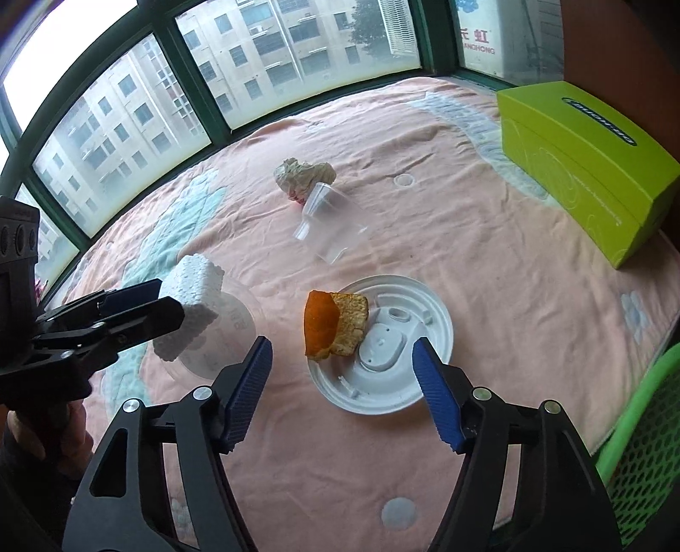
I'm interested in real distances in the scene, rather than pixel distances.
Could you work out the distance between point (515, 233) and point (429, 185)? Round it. 0.11 m
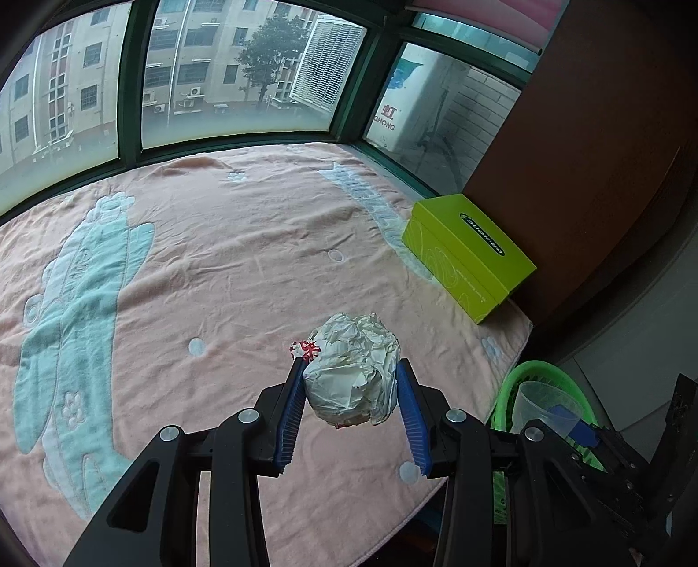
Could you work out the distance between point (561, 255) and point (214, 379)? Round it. 0.56 m
